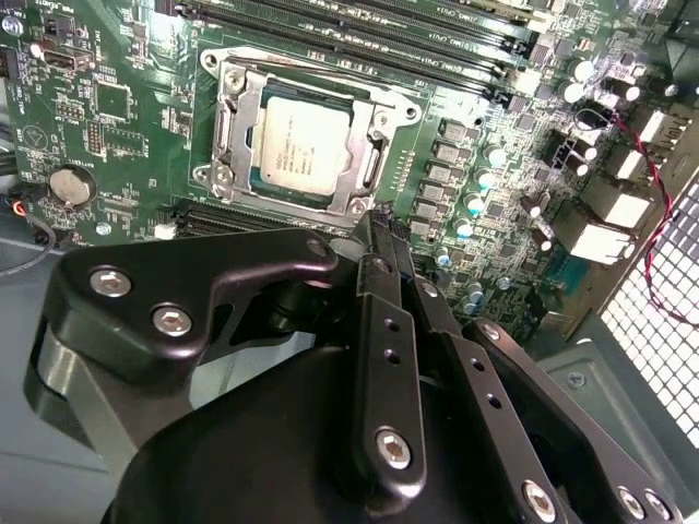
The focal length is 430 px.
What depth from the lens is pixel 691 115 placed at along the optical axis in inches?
7.27

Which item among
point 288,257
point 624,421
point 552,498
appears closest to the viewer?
point 552,498

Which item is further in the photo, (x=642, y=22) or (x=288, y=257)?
(x=642, y=22)

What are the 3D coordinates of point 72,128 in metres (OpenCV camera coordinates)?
(-0.137, -0.065, 0.212)

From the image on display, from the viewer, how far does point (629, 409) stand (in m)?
0.178

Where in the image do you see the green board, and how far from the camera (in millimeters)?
(120,109), 207 millimeters

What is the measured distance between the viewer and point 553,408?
98 millimetres

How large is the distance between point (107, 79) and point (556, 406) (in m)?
0.223

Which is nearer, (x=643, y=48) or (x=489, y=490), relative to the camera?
(x=489, y=490)

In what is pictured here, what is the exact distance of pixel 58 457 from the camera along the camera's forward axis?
154mm

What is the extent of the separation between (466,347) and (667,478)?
0.117 meters

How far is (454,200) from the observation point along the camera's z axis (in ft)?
0.738

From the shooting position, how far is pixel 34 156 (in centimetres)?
22.1

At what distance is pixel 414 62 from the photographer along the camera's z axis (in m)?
0.190

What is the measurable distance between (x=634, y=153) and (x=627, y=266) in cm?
5.2

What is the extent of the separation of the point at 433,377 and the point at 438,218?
142 millimetres

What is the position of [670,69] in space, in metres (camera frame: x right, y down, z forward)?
(0.142, -0.084, 0.189)

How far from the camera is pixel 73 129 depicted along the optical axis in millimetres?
213
